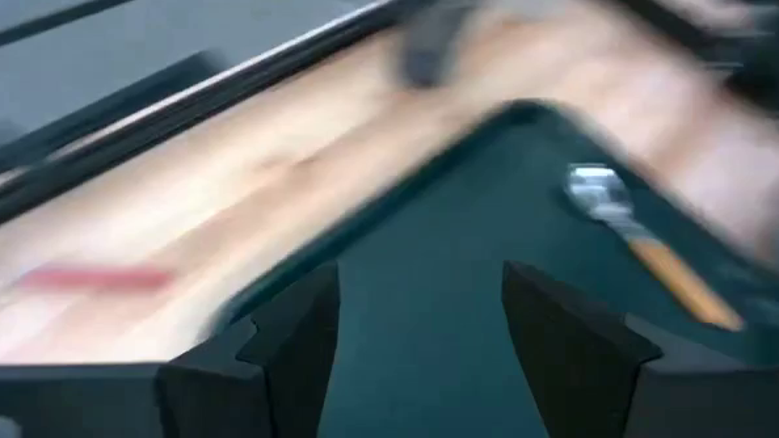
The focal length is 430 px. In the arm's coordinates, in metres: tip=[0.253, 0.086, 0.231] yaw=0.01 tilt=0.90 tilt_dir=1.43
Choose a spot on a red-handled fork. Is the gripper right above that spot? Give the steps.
Red-handled fork: at (95, 277)
Spot straight below the gripper: (337, 396)
Error right in the picture ≈ -0.196 m
Error up in the picture ≈ 0.083 m
Picture right, in the arm's axes = (cos(yaw), sin(yaw)) = (cos(0.01), sin(0.01)) = (1.000, 0.010)
Picture up, in the arm's axes = (-sin(yaw), cos(yaw)) = (-0.010, 1.000)
Move = error right × picture right + error up × picture up = -0.196 × (1.000, 0.010) + 0.083 × (-0.010, 1.000) = (-0.197, 0.081) m
Goal = tip + move = (0.253, 0.086) + (-0.197, 0.081) = (0.056, 0.167) m
Length of the move = √((-0.197)² + 0.081²) = 0.213 m
Lined up (within 0.02 m)? 0.213 ≥ 0.02, so no
